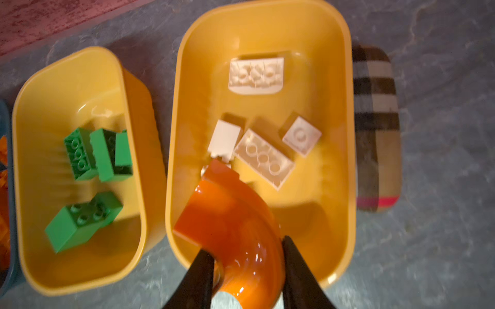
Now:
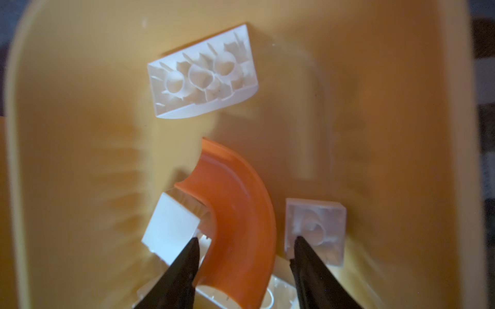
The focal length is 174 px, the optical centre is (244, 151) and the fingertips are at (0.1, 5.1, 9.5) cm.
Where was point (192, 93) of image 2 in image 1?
[248, 81]
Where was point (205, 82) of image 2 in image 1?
[256, 78]
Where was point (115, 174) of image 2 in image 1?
[200, 107]
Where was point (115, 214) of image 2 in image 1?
[198, 126]
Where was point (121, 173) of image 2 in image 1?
[202, 107]
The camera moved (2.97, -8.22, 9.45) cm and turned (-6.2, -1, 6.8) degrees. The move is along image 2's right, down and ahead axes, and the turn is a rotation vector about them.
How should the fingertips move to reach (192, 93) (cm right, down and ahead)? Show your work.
Match in image 1: (248, 81)
Lens distortion: small
With the camera's turn undone = (248, 81) rotated by (6.2, 1, -6.8) degrees = (241, 58)
Shift in x = 241 − 192 = 49 px
Pixels from centre = 241 − 244 = -3 px
Depth = (focal length × move right − pixels from centre × move ahead) / shift = (174 × 2.97 − (-3) × 9.45) / 49 = (516.78 − (-28.35)) / 49 = 545.13 / 49 = 11.1 cm
Right of the camera ≈ -3.3 cm
Down from the camera ≈ -3.5 cm
Offset = (right, down, depth) − fingertips = (-3.3, -3.5, 11.1) − (0.1, 5.1, 9.5) = (-3.4, -8.6, 1.6) cm
Between the fingers? no
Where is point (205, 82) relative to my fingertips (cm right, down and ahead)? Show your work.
Match in image 1: (256, 78)
Lens distortion: small
With the camera's turn undone = (256, 78) rotated by (6.2, 1, -6.8) degrees = (249, 53)
Shift in x = 249 − 205 = 44 px
Pixels from centre = 249 − 244 = 5 px
Depth = (focal length × move right − pixels from centre × move ahead) / shift = (174 × 2.97 − 5 × 9.45) / 44 = (516.78 − 47.25) / 44 = 469.53 / 44 = 10.7 cm
Right of the camera ≈ -2.4 cm
Down from the camera ≈ -4.0 cm
Offset = (right, down, depth) − fingertips = (-2.4, -4.0, 10.7) − (0.1, 5.1, 9.5) = (-2.5, -9.1, 1.2) cm
Between the fingers? no
